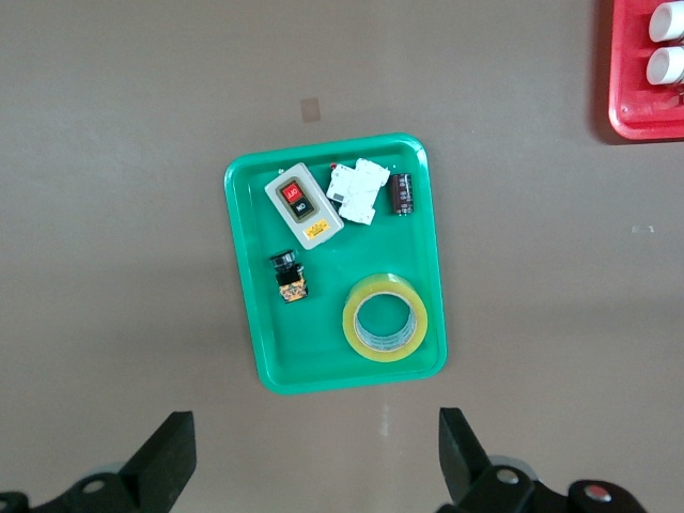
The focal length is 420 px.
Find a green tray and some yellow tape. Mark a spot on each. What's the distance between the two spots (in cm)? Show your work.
Green tray: at (302, 350), depth ≈ 59.8 cm
Yellow tape: at (390, 347), depth ≈ 55.2 cm
Offset across the image ≈ 12.2 cm
Depth offset = 59.8 − 55.2 = 4.6 cm
Total distance = √(offset across the image² + depth offset²) = √(12.2² + 4.6²) = 13.0 cm
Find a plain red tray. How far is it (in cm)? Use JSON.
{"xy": [644, 111], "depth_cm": 52.9}
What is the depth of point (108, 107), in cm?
54.8
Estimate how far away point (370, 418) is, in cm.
61.7
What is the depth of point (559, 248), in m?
0.565
